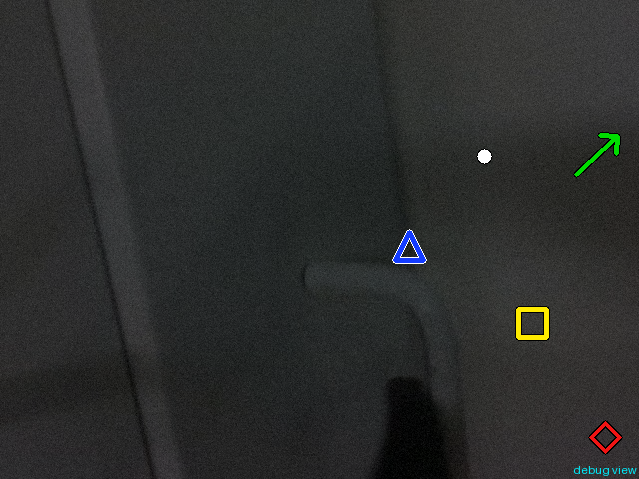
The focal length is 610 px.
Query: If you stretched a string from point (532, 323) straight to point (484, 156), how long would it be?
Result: 0.043 meters
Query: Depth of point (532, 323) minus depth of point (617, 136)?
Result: 0.020 meters
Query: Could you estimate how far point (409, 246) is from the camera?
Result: 0.163 meters
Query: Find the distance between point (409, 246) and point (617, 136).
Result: 0.056 meters
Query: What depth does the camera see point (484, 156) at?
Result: 0.148 meters
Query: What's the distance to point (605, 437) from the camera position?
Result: 0.146 meters
